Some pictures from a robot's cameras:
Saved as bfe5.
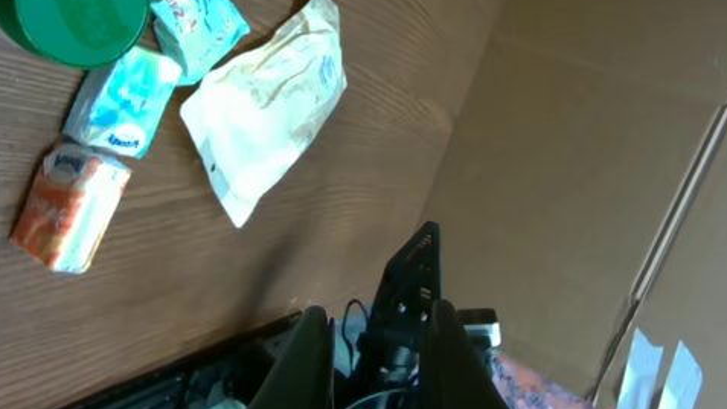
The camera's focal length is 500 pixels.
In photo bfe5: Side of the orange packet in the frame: left.
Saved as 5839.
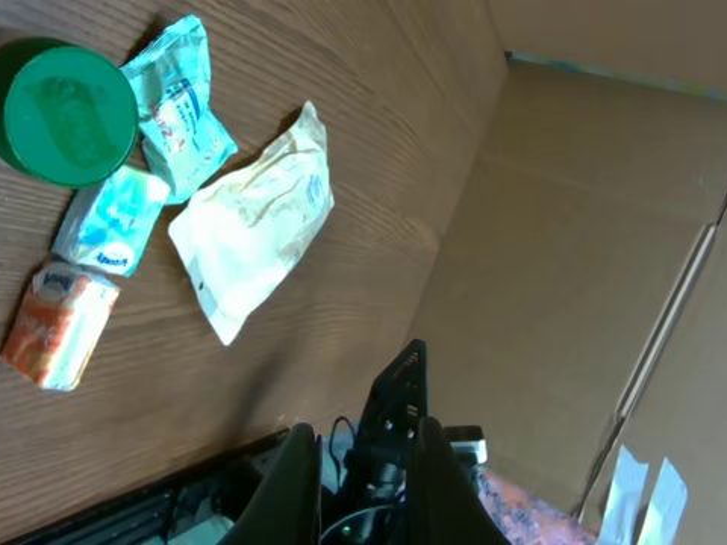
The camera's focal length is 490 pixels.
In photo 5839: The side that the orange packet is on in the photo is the left.
